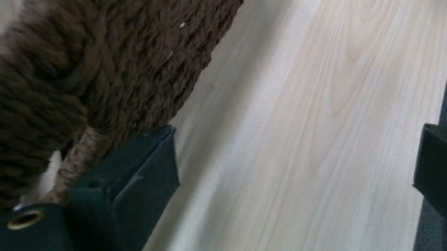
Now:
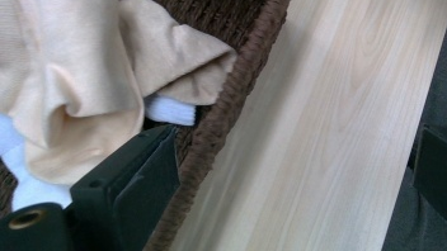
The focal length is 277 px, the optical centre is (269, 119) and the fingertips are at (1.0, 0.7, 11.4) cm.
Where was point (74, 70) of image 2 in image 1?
out of view
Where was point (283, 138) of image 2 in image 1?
[255, 125]
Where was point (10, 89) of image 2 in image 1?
out of view
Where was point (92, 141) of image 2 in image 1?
out of view
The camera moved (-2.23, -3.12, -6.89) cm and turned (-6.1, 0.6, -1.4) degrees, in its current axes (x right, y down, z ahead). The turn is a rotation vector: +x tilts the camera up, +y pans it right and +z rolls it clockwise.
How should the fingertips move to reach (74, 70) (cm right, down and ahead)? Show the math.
In image 1: out of view, so can't triangulate
Depth by eye ≈ 16.4 cm
Right of the camera ≈ -11.7 cm
Down from the camera ≈ -3.0 cm
From the fingertips = (right, down, depth) - fingertips = (-11.7, -3.0, 16.4) - (1.0, 0.7, 11.4) = (-12.7, -3.7, 5.0) cm
Between the fingers? no
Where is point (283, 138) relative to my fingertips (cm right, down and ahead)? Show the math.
In image 1: (255, 125)
Lens distortion: small
With the camera's turn undone = (255, 125) rotated by (6.1, -0.6, 1.4) degrees = (252, 95)
Parallax in y = 95 - 138 = -43 px
Pixels from centre = 95 - 119 = -24 px
Depth = (focal length * move down - pixels from centre * move ahead) / parallax = (277 * (-3.12) - (-24) * (-6.89)) / (-43) = (-864.24 - 165.36) / (-43) = -1029.6 / (-43) = 23.9 cm
Right of the camera = (x - centre x) * depth / focal length = (283 - 269) * 23.9 / 277 = 1.2 cm
Down from the camera = (y - centre y) * depth / focal length = (138 - 119) * 23.9 / 277 = 1.6 cm
From the fingertips = (right, down, depth) - fingertips = (1.2, 1.6, 23.9) - (1.0, 0.7, 11.4) = (0.2, 0.9, 12.5) cm
Between the fingers? no
